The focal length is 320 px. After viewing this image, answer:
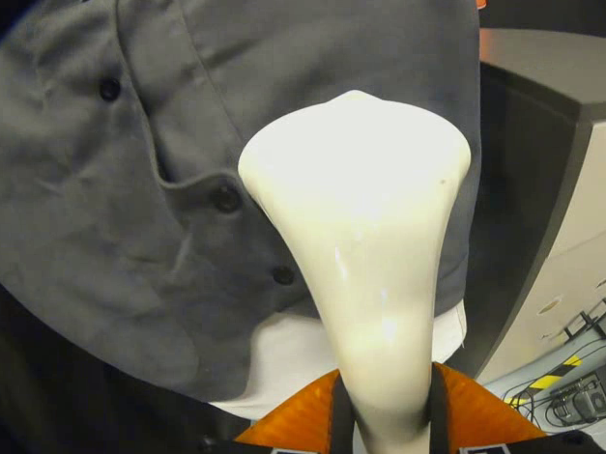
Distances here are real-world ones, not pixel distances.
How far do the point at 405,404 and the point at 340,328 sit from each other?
4.5 cm

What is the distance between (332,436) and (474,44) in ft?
0.743

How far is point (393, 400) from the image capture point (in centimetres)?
10.4

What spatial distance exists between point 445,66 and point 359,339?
0.171 metres

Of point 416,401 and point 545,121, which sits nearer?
point 416,401

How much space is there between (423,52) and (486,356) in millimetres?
525

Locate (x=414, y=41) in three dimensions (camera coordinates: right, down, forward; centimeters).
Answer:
(5.2, -12.0, 13.9)

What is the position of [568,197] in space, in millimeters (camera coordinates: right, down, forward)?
(169, -26, 152)

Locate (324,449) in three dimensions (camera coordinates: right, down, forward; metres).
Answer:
(0.000, 0.076, 0.073)

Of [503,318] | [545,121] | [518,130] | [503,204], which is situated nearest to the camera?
[545,121]

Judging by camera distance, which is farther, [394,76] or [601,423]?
[601,423]

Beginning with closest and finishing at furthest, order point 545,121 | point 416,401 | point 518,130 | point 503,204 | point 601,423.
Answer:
point 416,401 < point 545,121 < point 518,130 < point 503,204 < point 601,423

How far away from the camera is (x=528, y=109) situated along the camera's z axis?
14.7 centimetres

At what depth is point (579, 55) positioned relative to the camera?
0.538ft

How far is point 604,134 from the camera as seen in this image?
0.365 ft

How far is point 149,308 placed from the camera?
212 mm

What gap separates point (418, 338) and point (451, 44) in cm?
17.8

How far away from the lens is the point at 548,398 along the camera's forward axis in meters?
0.783

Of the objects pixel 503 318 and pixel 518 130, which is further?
pixel 503 318

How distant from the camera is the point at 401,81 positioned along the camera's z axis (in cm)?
15.4

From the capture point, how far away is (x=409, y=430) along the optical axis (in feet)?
0.327

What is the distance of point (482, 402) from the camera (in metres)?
0.086

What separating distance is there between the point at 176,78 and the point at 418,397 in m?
0.205
